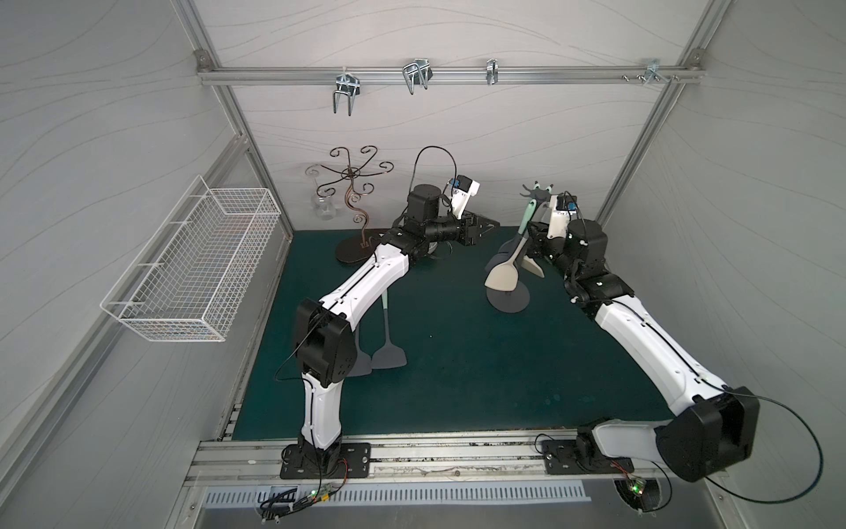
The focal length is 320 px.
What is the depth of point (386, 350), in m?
0.915
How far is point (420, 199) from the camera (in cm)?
62.5
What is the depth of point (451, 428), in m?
0.786
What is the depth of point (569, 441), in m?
0.773
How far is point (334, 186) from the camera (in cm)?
88.8
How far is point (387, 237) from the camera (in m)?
0.637
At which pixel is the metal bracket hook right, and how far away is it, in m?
(653, 67), 0.780 m
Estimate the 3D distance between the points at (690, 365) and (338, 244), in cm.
101.1
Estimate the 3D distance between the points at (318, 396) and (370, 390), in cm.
31.0
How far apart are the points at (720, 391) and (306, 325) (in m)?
0.585
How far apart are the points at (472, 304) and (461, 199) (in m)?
0.421
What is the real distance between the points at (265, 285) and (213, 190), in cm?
42.2
